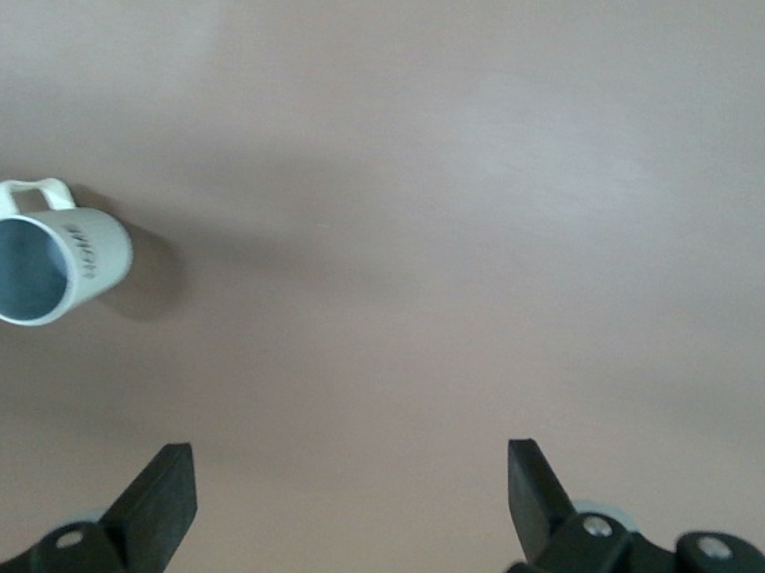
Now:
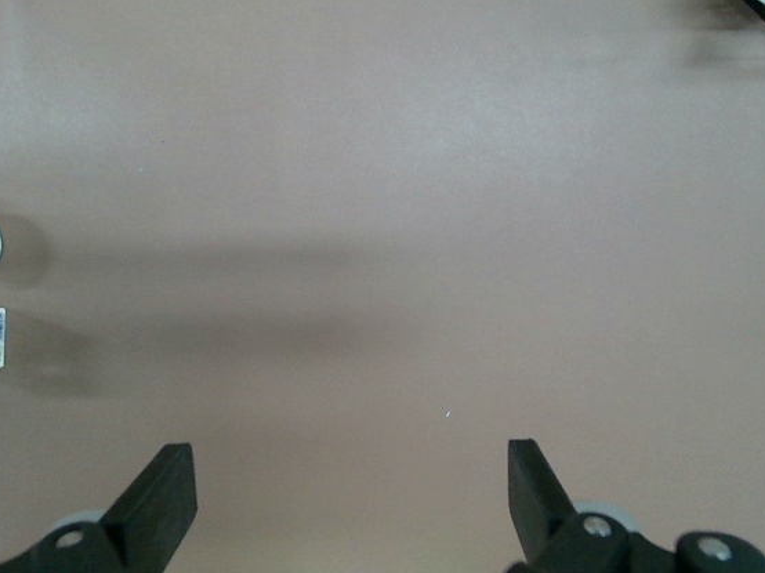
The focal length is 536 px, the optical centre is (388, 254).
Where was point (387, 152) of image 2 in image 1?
[617, 291]
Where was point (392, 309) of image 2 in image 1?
[559, 459]
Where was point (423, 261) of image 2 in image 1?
[611, 418]
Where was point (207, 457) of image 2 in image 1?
[294, 558]
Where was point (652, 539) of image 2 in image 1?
on the gripper
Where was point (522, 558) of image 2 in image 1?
on the gripper
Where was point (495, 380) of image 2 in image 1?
hidden
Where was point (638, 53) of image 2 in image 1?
out of view
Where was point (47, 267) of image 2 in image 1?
[174, 304]
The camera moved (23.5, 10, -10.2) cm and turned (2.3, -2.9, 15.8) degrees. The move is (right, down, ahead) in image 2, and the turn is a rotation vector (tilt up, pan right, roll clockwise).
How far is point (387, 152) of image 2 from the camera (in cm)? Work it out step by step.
Same point in image 1: (617, 291)
Lens distortion: small
With the camera's turn undone = (617, 291) rotated by (-2.3, 2.9, -15.8) degrees = (654, 244)
Parallax in x = 654 - 387 = 267 px
Pixels from centre = 654 - 388 = 266 px
Depth = (focal length · move right - pixels from centre · move ahead) / parallax = (536 · 23.5 - 266 · (-10.2)) / 267 = (12596 - (-2713.2)) / 267 = 15309.2 / 267 = 57.3 cm
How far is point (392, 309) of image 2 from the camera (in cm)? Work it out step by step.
Same point in image 1: (559, 459)
Lens distortion: small
With the camera's turn undone = (559, 459) rotated by (-2.3, 2.9, -15.8) degrees = (646, 428)
Parallax in x = 646 - 392 = 254 px
Pixels from centre = 646 - 388 = 258 px
Depth = (focal length · move right - pixels from centre · move ahead) / parallax = (536 · 23.5 - 258 · (-10.2)) / 254 = (12596 - (-2631.6)) / 254 = 15227.6 / 254 = 60.0 cm
